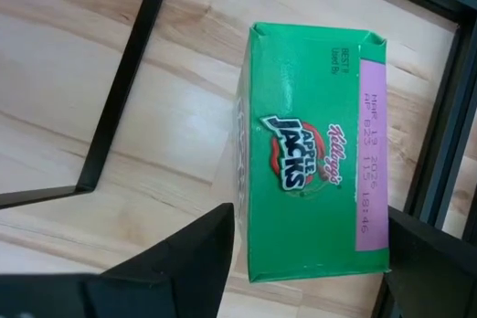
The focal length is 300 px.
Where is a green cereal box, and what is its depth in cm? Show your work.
Position in the image: (311, 113)
Edges: (310, 27), (312, 277)
Apparent size = √((312 − 310)² + (277 − 27)²) = 250 px
Actual size ≈ 6.8 cm
Distance from the camera = focal length × actual size ÷ apparent size = 300 × 6.8 ÷ 250 = 8.2 cm
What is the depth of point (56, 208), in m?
0.181
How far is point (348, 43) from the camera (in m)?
0.081
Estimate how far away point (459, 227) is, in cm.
21.7
